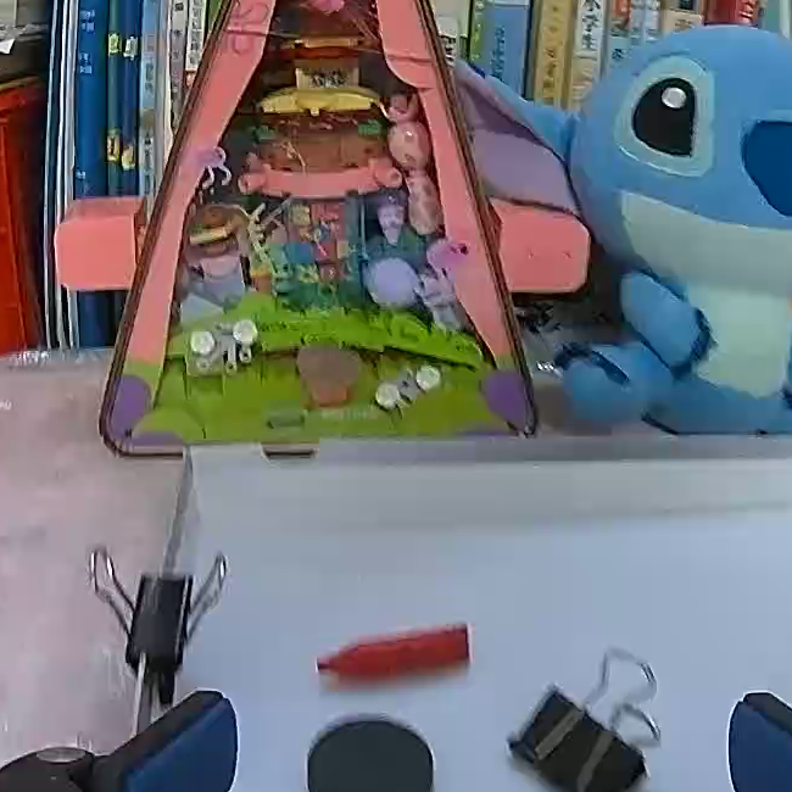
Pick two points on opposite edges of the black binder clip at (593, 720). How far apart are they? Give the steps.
True size ≈ 3.3 cm
Edge pixels: (552, 687), (644, 761)
Size in pixels = √((644 − 552)² + (761 − 687)²) = 118 px
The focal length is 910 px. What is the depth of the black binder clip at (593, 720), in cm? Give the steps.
Depth = focal length × true size / size in pixels = 910 × 3.3 / 118 = 25.4 cm
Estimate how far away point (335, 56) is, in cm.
30.8
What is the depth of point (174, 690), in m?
0.25
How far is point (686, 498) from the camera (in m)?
0.35
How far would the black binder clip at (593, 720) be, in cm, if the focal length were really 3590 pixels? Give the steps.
Depth = focal length × true size / size in pixels = 3590 × 3.3 / 118 = 100.4 cm
